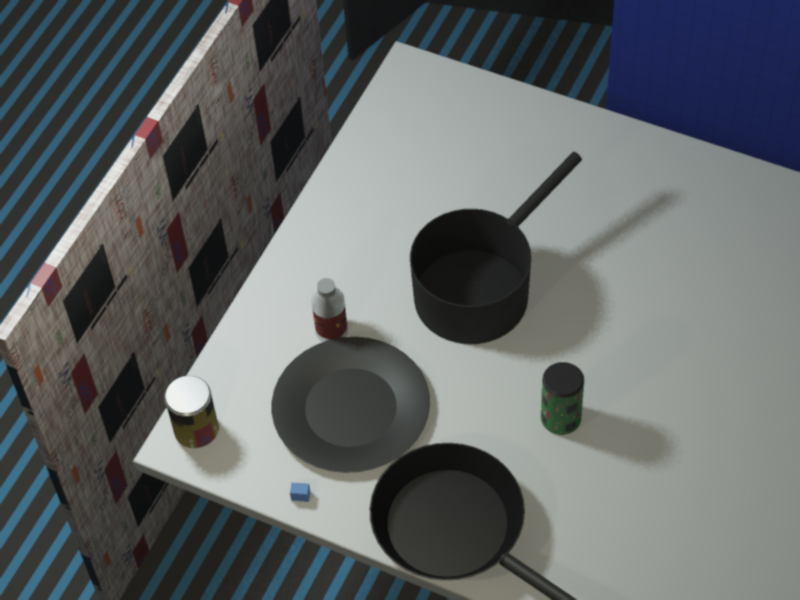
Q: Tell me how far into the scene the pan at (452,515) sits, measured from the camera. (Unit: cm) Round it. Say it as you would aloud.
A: Two hundred eighty-nine centimetres
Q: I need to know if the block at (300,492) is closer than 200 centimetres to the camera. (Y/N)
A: N
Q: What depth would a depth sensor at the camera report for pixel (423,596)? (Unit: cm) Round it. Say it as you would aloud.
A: Three hundred fifty-nine centimetres
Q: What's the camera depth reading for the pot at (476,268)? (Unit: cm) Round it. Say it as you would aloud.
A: Three hundred sixteen centimetres
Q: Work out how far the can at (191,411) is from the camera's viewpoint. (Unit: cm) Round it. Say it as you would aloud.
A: Two hundred ninety centimetres
